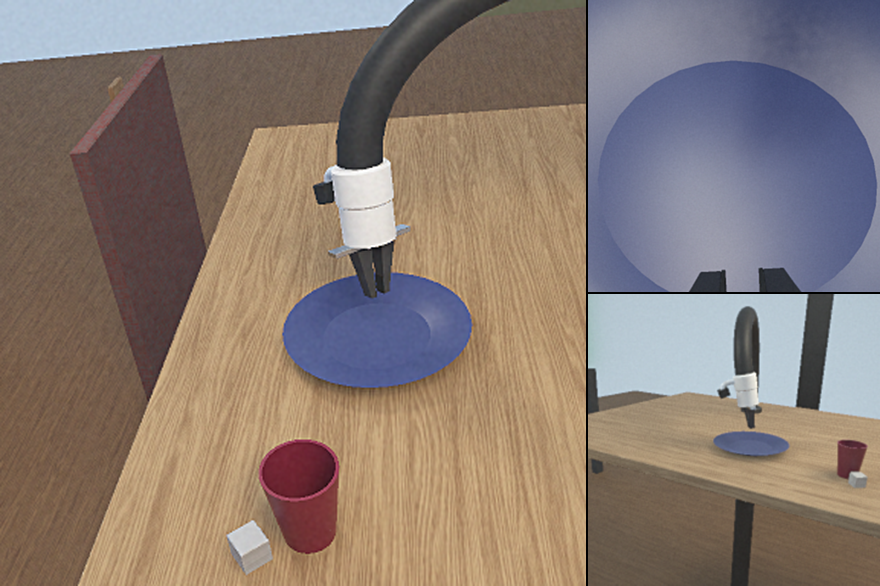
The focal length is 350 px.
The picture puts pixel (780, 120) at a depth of 6 inches.
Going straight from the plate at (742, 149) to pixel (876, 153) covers 2 inches.
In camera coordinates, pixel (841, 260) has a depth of 7 inches.
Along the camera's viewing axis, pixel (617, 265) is 7 inches out.
